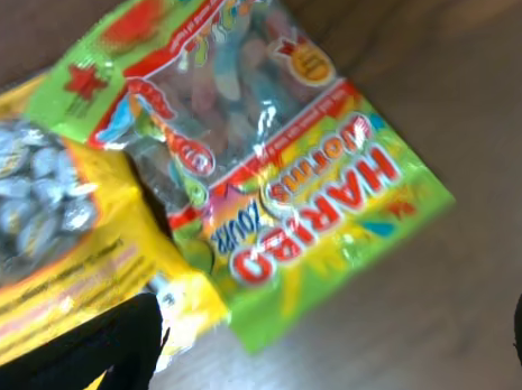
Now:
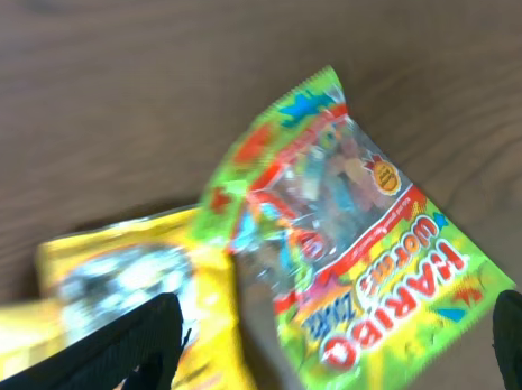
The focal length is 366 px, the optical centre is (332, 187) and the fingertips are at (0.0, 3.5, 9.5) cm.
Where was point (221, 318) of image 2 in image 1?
[118, 192]
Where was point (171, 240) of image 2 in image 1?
[24, 116]
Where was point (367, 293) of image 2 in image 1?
[278, 200]
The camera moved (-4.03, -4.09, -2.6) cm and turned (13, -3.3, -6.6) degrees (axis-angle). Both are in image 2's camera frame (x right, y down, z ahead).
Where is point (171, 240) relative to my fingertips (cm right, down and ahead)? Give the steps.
Match in image 1: (24, 116)
Lens distortion: small
With the camera's turn undone = (24, 116) rotated by (-13, 3.3, 6.6) degrees = (71, 170)
Shift in x = 71 − 171 = -100 px
Pixels from centre = 71 − 332 = -261 px
Depth = (focal length × move right − pixels from centre × move ahead) / shift = (366 × (-4.03) − (-261) × (-2.6)) / (-100) = (-1474.98 − 678.6) / (-100) = -2153.58 / (-100) = 21.5 cm
Right of the camera = (x − centre x) × depth / focal length = (171 − 332) × 21.5 / 366 = -9.5 cm
Down from the camera = (y − centre y) × depth / focal length = (240 − 187) × 21.5 / 366 = 3.1 cm
Offset = (right, down, depth) − fingertips = (-9.5, 3.1, 21.5) − (0.0, 3.5, 9.5) = (-9.5, -0.4, 12.0) cm
Is that point where the fingertips would close? no
